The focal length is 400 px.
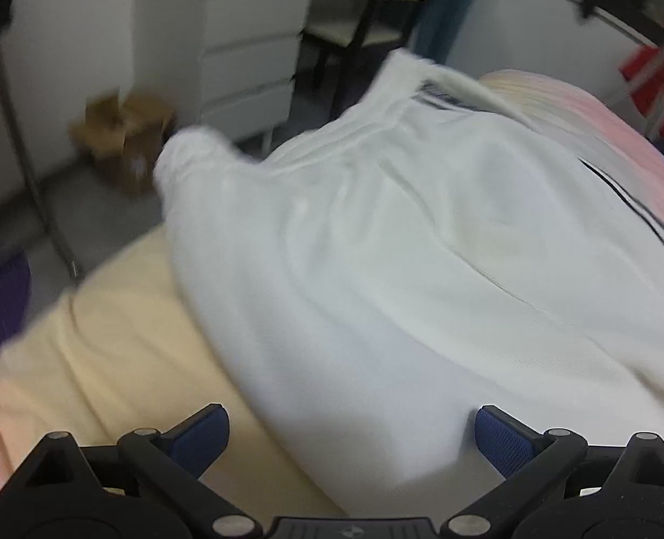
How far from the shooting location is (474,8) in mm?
1638

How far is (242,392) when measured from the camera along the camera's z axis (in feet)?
0.588

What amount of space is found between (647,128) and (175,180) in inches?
61.82

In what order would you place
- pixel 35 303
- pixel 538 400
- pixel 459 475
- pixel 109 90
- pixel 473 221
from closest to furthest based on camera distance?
1. pixel 459 475
2. pixel 538 400
3. pixel 473 221
4. pixel 35 303
5. pixel 109 90

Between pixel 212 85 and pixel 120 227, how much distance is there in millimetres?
553

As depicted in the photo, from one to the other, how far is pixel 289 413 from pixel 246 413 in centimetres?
3.2

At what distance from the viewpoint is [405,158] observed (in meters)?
0.278

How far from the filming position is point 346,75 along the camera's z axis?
1.419 meters

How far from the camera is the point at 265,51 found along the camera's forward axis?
112.3cm

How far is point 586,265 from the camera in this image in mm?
266

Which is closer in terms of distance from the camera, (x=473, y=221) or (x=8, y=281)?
(x=473, y=221)

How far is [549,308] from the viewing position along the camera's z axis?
0.773 ft

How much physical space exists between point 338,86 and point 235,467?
1.545 metres

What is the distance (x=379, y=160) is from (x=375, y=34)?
146.9 cm

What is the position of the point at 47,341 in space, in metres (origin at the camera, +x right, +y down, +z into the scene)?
(-0.175, 0.039, 0.198)

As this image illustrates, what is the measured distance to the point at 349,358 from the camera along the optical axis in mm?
166

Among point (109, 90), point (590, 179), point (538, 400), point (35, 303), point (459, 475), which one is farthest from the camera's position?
point (109, 90)

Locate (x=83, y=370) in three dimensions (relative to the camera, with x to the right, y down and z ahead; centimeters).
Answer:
(-13.5, 5.1, 18.3)

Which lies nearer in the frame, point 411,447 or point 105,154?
point 411,447

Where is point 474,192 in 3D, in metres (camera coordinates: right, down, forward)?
(0.105, -0.059, 0.283)

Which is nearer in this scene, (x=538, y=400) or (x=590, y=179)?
(x=538, y=400)

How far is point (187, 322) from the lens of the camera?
8.20 inches

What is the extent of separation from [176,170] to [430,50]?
210.1cm
